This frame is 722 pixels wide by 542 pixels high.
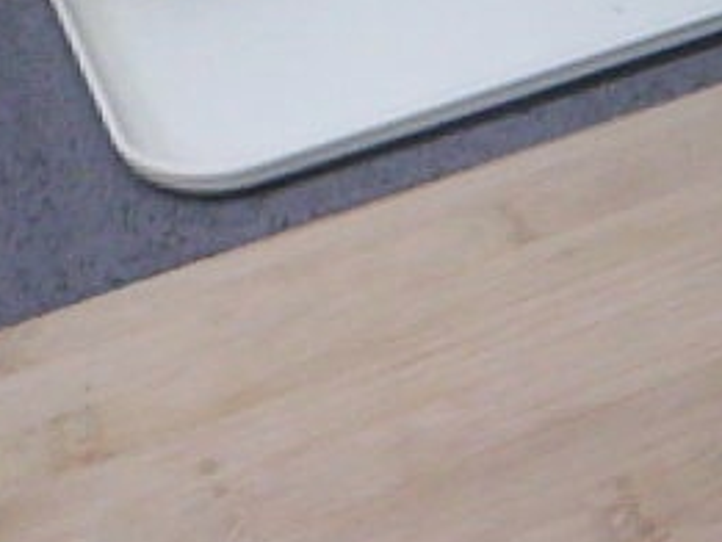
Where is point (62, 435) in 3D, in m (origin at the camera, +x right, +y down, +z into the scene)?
(-0.070, 0.039, 0.319)

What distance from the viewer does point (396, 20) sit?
1.481 feet

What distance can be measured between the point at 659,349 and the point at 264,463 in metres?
0.097

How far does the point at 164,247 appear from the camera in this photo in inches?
15.17

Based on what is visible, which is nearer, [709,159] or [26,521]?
[26,521]

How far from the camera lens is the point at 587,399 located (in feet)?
1.026

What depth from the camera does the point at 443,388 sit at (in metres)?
0.319

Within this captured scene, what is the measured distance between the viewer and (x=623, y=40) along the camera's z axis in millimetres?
412

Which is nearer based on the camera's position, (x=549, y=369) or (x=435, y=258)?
(x=549, y=369)

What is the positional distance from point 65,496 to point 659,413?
0.444 feet

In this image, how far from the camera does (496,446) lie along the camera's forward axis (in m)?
0.305

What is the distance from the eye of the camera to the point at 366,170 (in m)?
0.401

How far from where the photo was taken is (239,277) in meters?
0.353

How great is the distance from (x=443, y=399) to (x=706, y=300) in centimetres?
7.1

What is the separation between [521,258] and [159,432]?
10.2cm

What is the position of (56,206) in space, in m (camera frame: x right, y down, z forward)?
(-0.090, -0.019, 0.403)

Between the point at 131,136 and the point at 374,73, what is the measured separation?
0.079m

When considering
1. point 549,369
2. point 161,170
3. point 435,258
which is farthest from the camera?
point 161,170

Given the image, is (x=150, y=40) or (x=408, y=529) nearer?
(x=408, y=529)

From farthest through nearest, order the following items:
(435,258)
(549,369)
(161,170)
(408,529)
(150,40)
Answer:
(150,40) > (161,170) > (435,258) > (549,369) > (408,529)

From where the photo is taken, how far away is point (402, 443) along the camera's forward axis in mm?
309

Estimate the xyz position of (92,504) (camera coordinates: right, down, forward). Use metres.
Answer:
(-0.060, 0.052, 0.304)

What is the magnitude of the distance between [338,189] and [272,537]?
132 millimetres
